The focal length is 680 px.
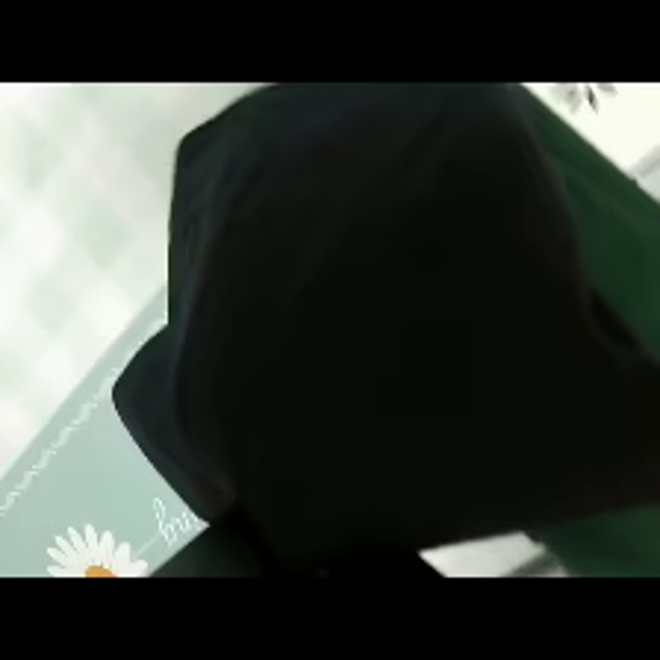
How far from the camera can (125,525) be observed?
1.963ft

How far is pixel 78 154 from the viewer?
51.7 cm

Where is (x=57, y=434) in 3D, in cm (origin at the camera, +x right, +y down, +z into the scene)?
(-20.1, 6.0, 59.4)

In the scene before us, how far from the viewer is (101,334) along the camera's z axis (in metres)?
0.545

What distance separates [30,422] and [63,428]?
0.113ft

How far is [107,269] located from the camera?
529mm

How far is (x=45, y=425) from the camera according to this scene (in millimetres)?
595

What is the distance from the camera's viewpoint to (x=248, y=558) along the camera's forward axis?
13.8 centimetres

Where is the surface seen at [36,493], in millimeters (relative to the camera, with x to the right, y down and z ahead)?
(-229, 117, 621)

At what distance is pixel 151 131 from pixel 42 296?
16.7 centimetres

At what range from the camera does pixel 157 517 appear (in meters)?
0.582

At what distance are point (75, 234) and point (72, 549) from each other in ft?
0.958

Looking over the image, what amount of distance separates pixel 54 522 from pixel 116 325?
21.2 cm

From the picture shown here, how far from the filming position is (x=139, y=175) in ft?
1.643

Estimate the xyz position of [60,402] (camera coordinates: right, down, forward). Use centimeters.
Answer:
(-19.4, 3.1, 58.1)

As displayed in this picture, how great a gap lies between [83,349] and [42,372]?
2.03 inches

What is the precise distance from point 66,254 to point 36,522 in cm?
26.0

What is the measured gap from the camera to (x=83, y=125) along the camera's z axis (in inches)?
20.02
